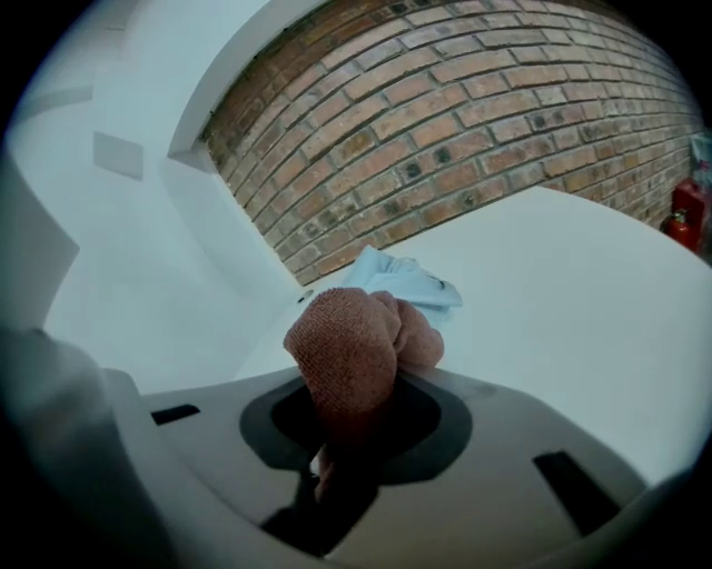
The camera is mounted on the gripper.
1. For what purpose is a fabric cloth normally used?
A fabric cloth is normally used for wiping, cleaning or drying.
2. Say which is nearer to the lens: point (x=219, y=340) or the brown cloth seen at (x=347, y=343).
brown cloth seen at (x=347, y=343)
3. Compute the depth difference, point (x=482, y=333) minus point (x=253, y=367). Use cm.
-18.4
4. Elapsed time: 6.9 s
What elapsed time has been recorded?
6.9 seconds.
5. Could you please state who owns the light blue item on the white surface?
The photo cannot show its owner.
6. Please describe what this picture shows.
A gripper-mounted camera views a reddish-brown textured cloth at the gripper, with a light blue item on a white surface behind it, a brick wall beyond and a red object at the right edge.
